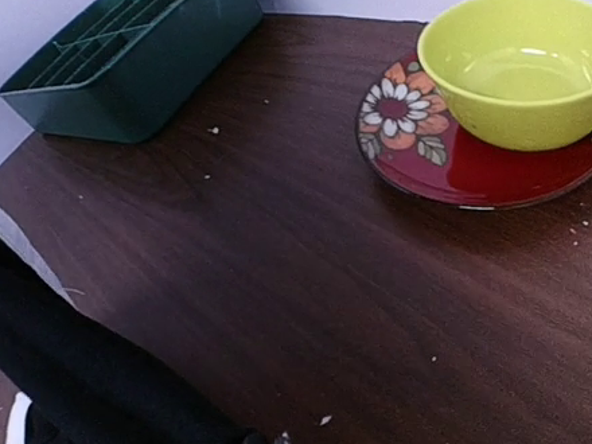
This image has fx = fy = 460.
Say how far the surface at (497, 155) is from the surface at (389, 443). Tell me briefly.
Around 15.4 centimetres, point to point.
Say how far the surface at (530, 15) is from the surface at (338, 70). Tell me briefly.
Around 16.3 centimetres, point to point.
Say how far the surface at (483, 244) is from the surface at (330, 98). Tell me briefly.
Around 17.1 centimetres, point to point.
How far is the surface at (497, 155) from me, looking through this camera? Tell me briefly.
22.7 centimetres, roughly.
